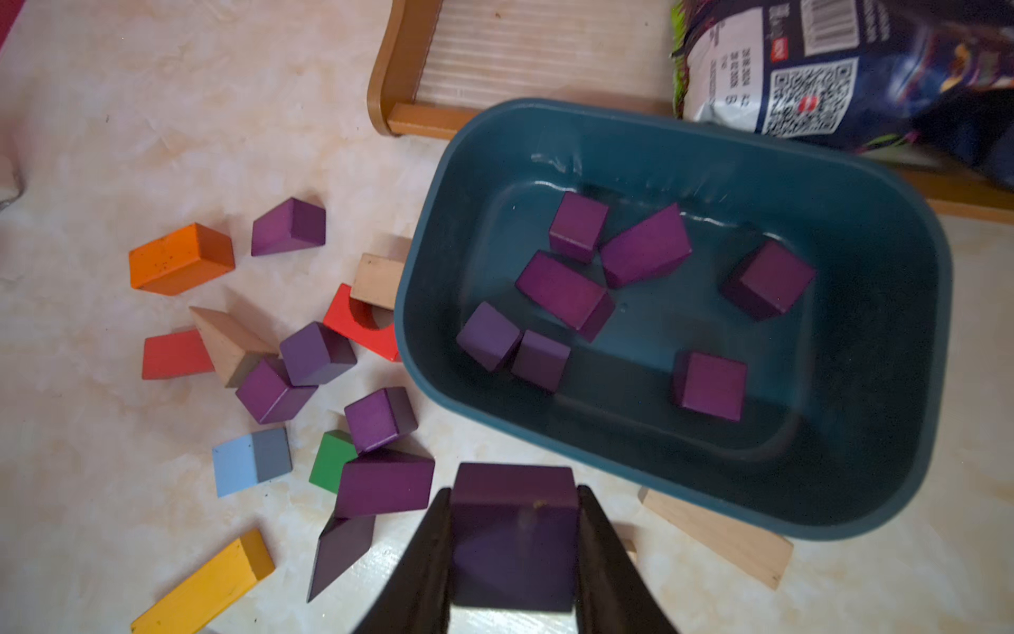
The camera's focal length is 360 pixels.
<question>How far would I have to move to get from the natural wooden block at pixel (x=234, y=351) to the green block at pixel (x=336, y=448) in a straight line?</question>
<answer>roughly 93 mm</answer>
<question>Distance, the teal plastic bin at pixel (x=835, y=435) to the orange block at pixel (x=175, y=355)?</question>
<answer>roughly 422 mm</answer>
